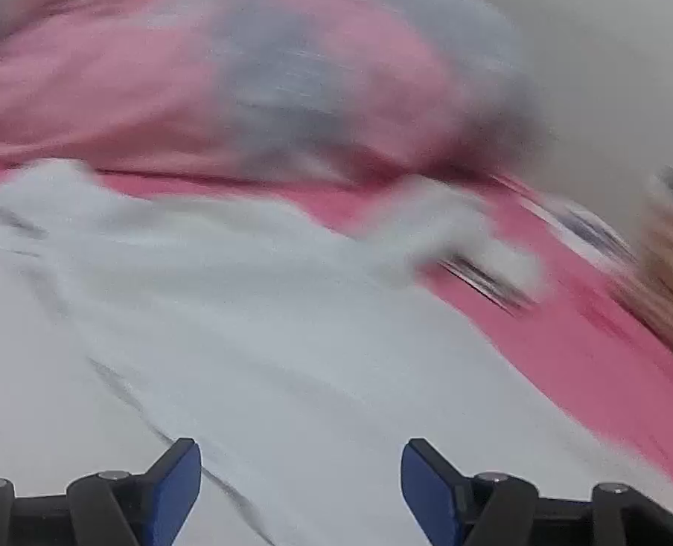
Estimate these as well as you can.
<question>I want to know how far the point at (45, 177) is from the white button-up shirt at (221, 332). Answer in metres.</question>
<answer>0.221</answer>
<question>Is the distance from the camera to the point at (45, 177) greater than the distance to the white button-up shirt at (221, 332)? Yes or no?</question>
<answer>Yes.</answer>
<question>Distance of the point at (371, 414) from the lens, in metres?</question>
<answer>0.311</answer>
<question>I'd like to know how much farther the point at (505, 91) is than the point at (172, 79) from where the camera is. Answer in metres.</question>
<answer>0.198</answer>
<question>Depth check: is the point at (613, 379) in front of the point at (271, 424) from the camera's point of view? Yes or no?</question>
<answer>No.</answer>
